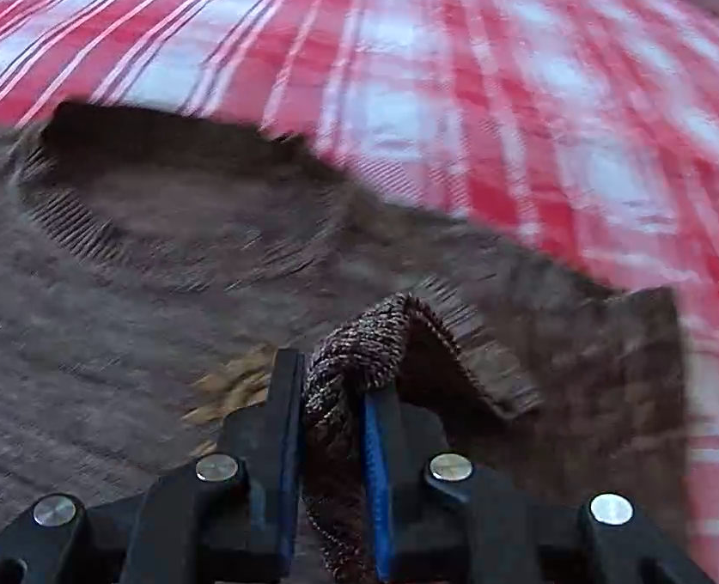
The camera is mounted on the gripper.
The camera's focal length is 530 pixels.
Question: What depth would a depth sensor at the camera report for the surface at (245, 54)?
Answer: 386 mm

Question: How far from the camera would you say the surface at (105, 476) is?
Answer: 164 mm

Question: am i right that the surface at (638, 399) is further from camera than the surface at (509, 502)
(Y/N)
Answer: Y

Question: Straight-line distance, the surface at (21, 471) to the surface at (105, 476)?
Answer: 37 mm

